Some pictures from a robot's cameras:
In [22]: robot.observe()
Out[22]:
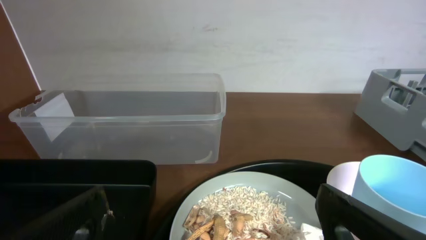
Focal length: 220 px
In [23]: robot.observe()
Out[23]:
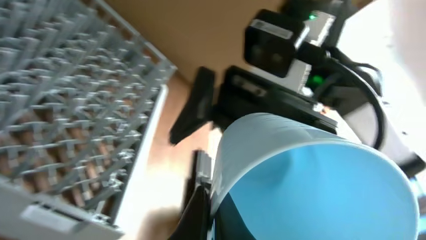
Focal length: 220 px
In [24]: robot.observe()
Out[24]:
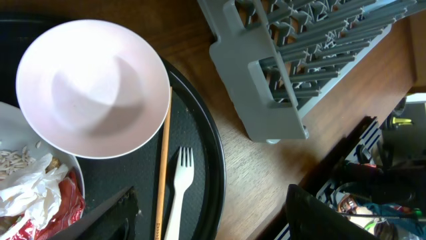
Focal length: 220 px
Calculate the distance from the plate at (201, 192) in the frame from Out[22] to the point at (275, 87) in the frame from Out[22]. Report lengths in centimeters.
42.3 cm
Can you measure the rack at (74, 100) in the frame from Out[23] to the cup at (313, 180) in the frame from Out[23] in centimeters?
44.8 cm
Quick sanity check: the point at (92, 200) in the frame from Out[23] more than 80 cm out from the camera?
no
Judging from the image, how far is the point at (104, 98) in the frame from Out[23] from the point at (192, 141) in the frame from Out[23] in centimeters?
29.4 cm
